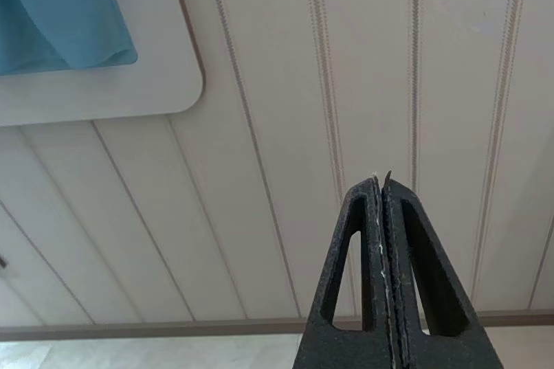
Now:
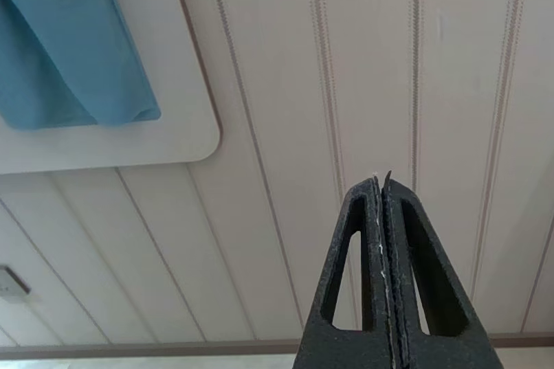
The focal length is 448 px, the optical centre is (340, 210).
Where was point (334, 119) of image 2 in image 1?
[327, 66]
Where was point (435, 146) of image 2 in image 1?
[437, 98]
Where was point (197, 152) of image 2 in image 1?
[178, 102]
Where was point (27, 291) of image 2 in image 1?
[3, 264]
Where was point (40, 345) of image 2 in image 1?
[21, 325]
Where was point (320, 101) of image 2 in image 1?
[312, 44]
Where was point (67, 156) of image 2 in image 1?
[37, 107]
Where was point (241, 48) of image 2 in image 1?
out of view
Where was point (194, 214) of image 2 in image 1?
[178, 177]
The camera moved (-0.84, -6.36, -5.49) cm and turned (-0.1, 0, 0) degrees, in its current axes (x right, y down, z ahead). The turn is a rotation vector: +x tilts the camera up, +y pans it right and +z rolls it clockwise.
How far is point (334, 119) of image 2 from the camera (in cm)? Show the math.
Match in image 1: (327, 66)
Lens distortion: small
Without the rotation = (327, 66) rotated by (0.1, 0, 0) degrees = (327, 65)
Disparity in y = 65 - 119 = -54 px
Pixels from centre = 65 - 210 = -145 px
Depth = (focal length * move down - pixels from centre * move ahead) / disparity = (448 * (-6.36) - (-145) * (-5.49)) / (-54) = (-2849.28 - 796.05) / (-54) = -3645.33 / (-54) = 67.5 cm
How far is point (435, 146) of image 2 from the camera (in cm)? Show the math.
Match in image 1: (437, 98)
Lens distortion: small
Without the rotation = (437, 98) rotated by (0.1, 0, 0) degrees = (437, 97)
Disparity in y = 97 - 146 = -49 px
Pixels from centre = 97 - 210 = -113 px
Depth = (focal length * move down - pixels from centre * move ahead) / disparity = (448 * (-6.36) - (-113) * (-5.49)) / (-49) = (-2849.28 - 620.37) / (-49) = -3469.65 / (-49) = 70.8 cm
